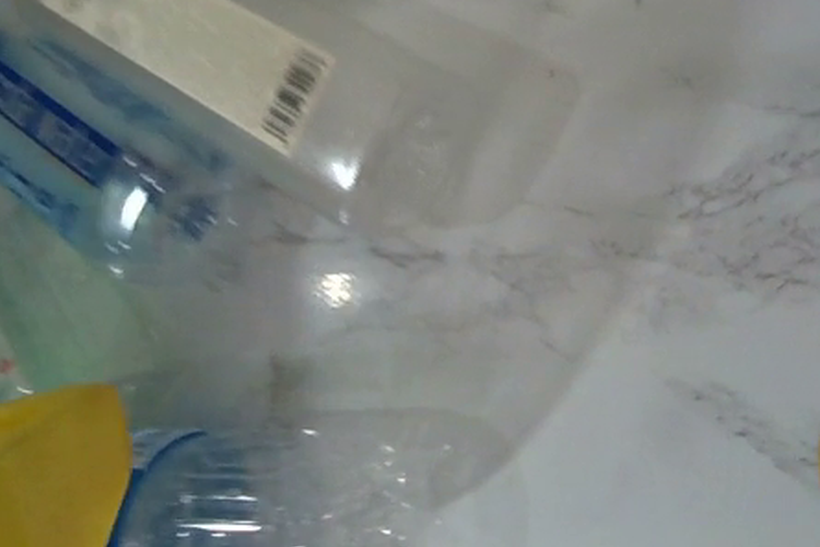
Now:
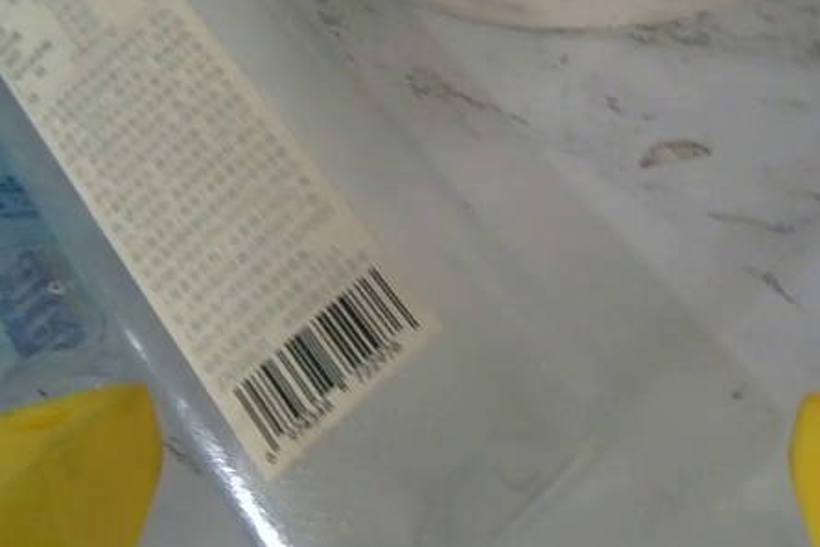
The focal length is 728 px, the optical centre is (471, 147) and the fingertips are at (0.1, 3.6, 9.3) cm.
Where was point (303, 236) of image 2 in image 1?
[267, 51]
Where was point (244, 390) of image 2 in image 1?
[265, 124]
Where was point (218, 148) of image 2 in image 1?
[220, 32]
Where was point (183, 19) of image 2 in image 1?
out of view
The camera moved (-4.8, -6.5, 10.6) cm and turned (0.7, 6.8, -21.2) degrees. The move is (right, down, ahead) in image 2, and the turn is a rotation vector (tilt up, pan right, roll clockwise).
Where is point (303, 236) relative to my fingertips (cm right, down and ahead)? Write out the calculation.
In image 1: (267, 51)
Lens distortion: small
With the camera's turn undone = (267, 51) rotated by (-0.7, -6.8, 21.2) degrees = (222, -29)
Parallax in y = -29 − 236 = -265 px
Pixels from centre = -29 − 147 = -176 px
Depth = (focal length × move down − pixels from centre × move ahead) / parallax = (728 × (-6.5) − (-176) × 10.6) / (-265) = (-4732 − (-1865.6)) / (-265) = -2866.4 / (-265) = 10.8 cm
Right of the camera = (x − centre x) × depth / focal length = (303 − 471) × 10.8 / 728 = -2.5 cm
Down from the camera = (y − centre y) × depth / focal length = (236 − 147) × 10.8 / 728 = 1.3 cm
From the fingertips = (right, down, depth) − fingertips = (-2.5, 1.3, 10.8) − (0.1, 3.6, 9.3) = (-2.6, -2.3, 1.5) cm
Between the fingers? no
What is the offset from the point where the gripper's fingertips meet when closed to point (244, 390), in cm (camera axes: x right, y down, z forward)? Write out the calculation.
In image 1: (265, 124)
Lens distortion: small
With the camera's turn undone = (265, 124) rotated by (-0.7, -6.8, 21.2) degrees = (192, 40)
Parallax in y = 40 − 390 = -350 px
Pixels from centre = 40 − 147 = -107 px
Depth = (focal length × move down − pixels from centre × move ahead) / parallax = (728 × (-6.5) − (-107) × 10.6) / (-350) = (-4732 − (-1134.2)) / (-350) = -3597.8 / (-350) = 10.3 cm
Right of the camera = (x − centre x) × depth / focal length = (244 − 471) × 10.3 / 728 = -3.2 cm
Down from the camera = (y − centre y) × depth / focal length = (390 − 147) × 10.3 / 728 = 3.4 cm
From the fingertips = (right, down, depth) − fingertips = (-3.2, 3.4, 10.3) − (0.1, 3.6, 9.3) = (-3.3, -0.2, 1.0) cm
Between the fingers? maybe
